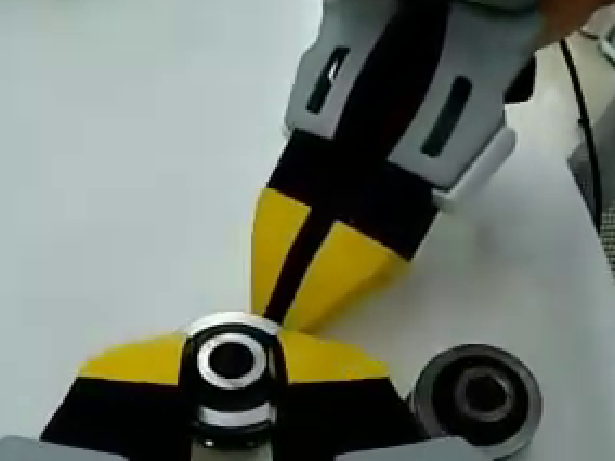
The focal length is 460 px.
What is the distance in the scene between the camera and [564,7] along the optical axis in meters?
0.159

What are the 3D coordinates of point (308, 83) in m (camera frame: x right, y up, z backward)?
(0.001, 0.051, -0.153)

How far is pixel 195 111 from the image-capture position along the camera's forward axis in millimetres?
281

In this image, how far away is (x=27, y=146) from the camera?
23.5 centimetres

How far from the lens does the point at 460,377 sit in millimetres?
129

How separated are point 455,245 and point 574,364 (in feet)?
0.255

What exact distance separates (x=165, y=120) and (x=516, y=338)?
229 mm

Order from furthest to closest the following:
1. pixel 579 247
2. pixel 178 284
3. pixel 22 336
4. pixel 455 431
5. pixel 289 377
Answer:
pixel 579 247 → pixel 178 284 → pixel 22 336 → pixel 455 431 → pixel 289 377

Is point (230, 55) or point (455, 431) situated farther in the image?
point (230, 55)

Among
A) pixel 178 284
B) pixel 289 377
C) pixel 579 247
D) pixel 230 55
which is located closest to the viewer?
pixel 289 377

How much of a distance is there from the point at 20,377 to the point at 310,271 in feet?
0.343

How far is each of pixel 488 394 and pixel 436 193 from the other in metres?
0.063

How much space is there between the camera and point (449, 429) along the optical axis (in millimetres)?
116

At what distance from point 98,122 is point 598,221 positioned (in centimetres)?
30.5

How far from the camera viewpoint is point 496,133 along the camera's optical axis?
0.404 ft

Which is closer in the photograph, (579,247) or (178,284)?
(178,284)

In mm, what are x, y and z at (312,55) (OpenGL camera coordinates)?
(3, 62, -154)

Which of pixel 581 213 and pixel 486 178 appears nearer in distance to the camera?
pixel 486 178

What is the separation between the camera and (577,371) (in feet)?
0.483

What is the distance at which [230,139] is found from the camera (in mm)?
256

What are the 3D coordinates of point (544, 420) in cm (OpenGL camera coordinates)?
(8.1, -6.9, -13.3)

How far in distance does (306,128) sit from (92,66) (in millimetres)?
277

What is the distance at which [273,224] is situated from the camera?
0.147 m
